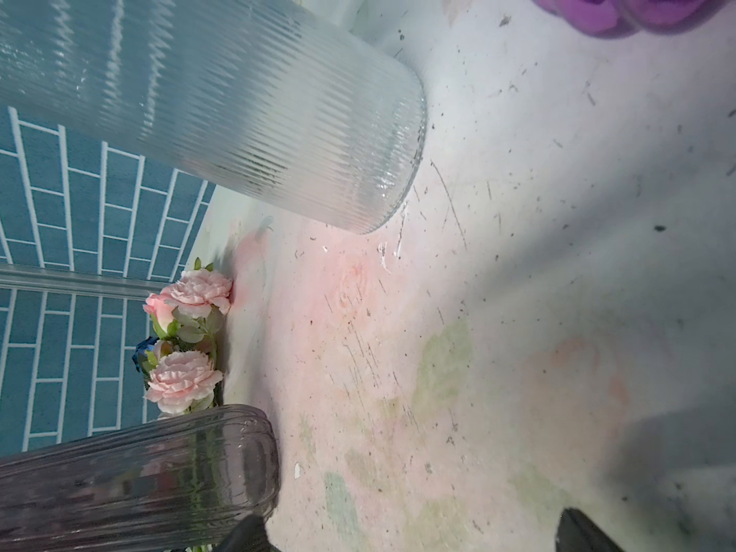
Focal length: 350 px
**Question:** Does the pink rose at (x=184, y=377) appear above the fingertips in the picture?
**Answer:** yes

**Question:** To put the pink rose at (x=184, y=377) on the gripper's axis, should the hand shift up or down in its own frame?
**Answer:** down

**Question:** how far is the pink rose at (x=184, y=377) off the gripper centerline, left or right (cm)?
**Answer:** left by 24.4

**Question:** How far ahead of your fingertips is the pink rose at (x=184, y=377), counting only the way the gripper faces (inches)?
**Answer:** 10.2

